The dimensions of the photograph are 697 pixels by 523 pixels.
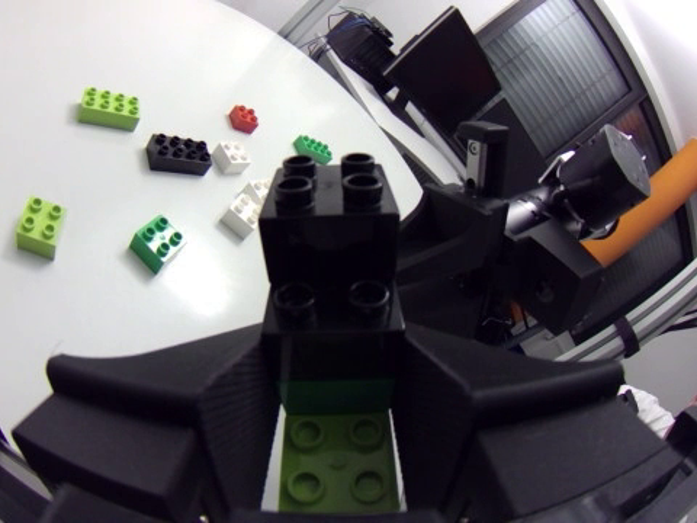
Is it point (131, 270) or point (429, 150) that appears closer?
point (131, 270)

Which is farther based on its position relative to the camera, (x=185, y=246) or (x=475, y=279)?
(x=185, y=246)

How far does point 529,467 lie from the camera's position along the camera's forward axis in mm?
32

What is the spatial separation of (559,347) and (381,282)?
12.165 ft

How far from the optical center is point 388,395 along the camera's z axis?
0.303ft

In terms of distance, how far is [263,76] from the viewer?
21.85 inches

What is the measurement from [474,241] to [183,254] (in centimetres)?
21.6

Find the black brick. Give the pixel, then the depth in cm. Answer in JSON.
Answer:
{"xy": [327, 218], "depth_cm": 7.8}

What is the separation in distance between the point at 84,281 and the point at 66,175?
3.68 inches

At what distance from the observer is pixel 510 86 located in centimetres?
210.8

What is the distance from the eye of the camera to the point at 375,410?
0.096m

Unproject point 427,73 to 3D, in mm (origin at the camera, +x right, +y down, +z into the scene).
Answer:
(357, -814, 1248)

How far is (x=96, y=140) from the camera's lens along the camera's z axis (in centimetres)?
21.7

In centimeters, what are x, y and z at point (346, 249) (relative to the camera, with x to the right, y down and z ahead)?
(-0.1, -0.3, 8.3)

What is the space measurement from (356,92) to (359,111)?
23.7 cm

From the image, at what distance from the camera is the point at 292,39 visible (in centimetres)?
86.8

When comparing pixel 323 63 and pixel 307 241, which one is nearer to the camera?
pixel 307 241

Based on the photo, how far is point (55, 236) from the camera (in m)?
0.146
